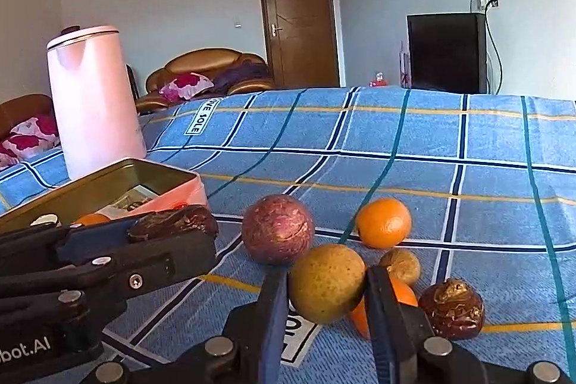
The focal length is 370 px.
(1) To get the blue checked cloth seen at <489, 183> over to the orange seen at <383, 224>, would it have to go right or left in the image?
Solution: left
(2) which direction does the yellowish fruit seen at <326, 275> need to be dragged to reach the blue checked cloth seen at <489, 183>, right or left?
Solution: right
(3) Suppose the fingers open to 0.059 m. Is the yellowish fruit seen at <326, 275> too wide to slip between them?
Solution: nope
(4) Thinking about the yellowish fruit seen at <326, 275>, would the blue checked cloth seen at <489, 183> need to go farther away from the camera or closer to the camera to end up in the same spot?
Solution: closer
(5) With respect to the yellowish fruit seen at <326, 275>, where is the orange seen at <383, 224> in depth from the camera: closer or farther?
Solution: farther
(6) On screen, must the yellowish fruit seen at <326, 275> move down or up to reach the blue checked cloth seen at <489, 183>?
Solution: up
